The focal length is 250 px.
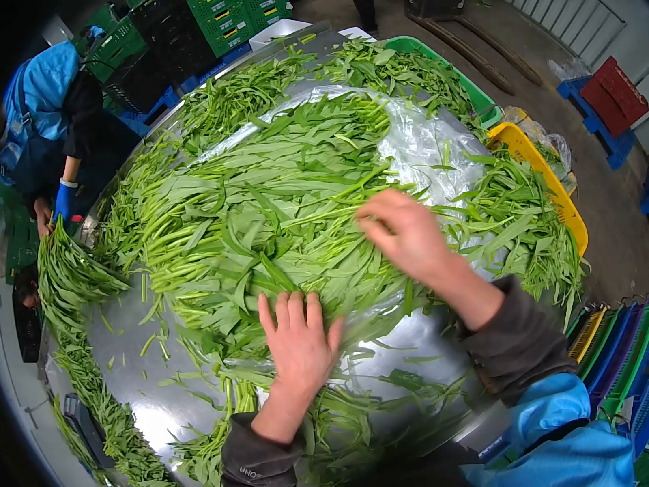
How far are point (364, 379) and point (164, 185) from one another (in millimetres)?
512

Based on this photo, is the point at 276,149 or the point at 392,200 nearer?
the point at 392,200

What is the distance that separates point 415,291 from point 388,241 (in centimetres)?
17.6

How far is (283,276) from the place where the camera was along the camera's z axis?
0.371 m

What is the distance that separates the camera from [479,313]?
24.1cm

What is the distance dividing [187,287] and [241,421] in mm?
211

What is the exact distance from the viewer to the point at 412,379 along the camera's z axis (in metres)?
0.391

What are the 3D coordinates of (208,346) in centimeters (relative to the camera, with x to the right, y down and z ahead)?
(-17.7, 15.1, 32.2)

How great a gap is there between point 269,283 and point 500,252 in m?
0.450

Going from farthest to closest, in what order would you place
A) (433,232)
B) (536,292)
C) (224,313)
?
(536,292) → (224,313) → (433,232)

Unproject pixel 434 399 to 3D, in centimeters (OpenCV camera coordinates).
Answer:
(20.2, 30.6, 38.1)

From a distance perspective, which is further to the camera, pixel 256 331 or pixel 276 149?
pixel 276 149

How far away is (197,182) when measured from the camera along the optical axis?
380mm

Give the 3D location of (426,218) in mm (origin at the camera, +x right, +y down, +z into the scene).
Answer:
(112, -29, 261)

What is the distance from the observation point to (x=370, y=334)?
404mm

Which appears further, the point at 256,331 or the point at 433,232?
the point at 256,331

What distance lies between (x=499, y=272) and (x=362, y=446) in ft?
1.484

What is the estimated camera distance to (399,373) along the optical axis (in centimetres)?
39.9

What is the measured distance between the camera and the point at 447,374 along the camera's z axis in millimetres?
399

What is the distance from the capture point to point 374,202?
11.58 inches

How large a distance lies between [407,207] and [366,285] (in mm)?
145

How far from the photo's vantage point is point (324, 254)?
1.294ft

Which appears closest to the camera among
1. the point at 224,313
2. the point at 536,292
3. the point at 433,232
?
the point at 433,232
